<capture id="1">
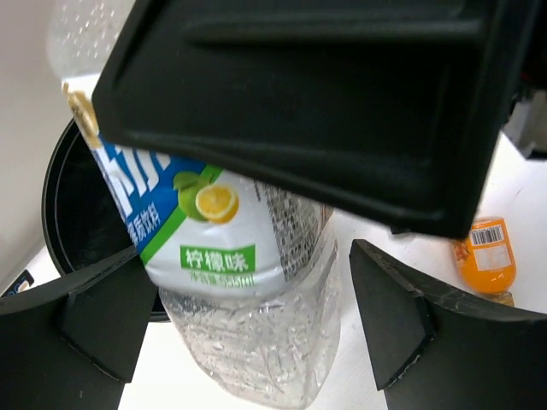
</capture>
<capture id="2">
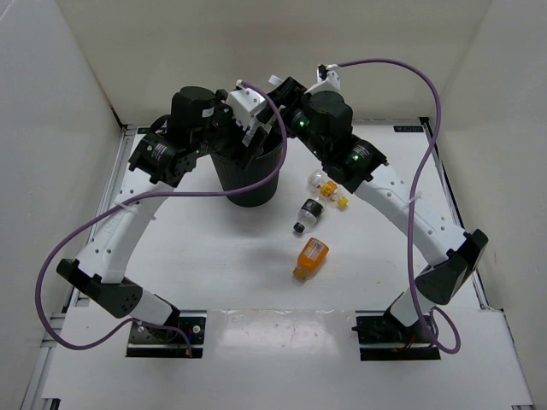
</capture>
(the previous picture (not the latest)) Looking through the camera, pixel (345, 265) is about 49.5 cm away.
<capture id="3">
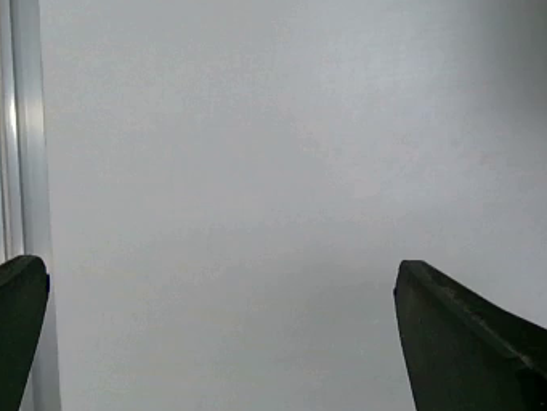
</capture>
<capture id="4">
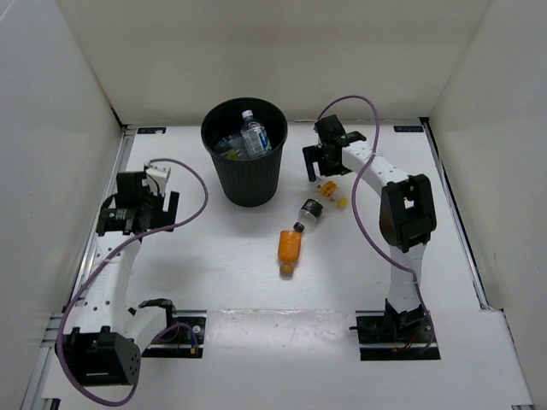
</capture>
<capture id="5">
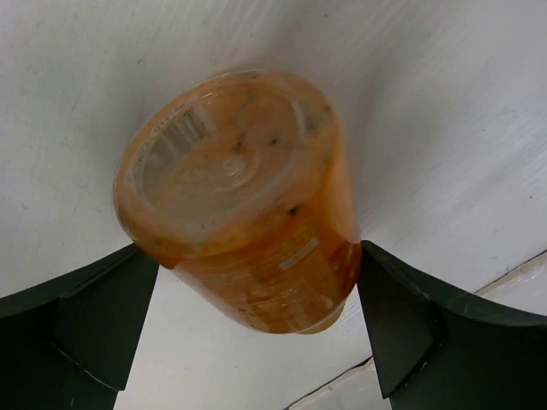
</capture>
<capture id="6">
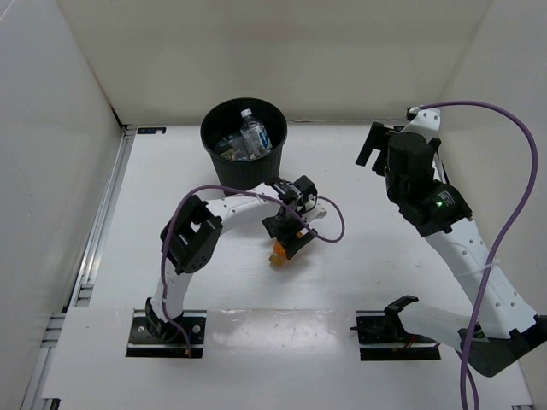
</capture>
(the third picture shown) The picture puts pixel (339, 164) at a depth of 41.6 cm.
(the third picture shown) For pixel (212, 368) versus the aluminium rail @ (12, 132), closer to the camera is pixel (212, 368).
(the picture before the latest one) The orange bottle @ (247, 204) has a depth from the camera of 9.1 cm.
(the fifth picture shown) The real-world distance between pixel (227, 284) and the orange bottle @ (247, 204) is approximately 2.6 cm.
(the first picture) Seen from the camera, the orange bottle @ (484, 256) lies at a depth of 39.7 cm.
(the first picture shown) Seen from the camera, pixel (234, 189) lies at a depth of 8.1 cm.
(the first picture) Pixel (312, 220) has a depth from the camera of 9.6 cm.
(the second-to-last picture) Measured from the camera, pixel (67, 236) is 16.1 cm away.
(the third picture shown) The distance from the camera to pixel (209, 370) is 42.8 cm.
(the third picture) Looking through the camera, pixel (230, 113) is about 43.5 cm away.
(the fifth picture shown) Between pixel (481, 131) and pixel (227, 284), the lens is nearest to pixel (227, 284).
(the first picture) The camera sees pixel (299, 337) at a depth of 11.3 cm.
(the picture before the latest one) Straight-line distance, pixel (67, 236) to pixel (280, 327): 10.9 cm.
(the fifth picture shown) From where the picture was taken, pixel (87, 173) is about 14.0 cm away.
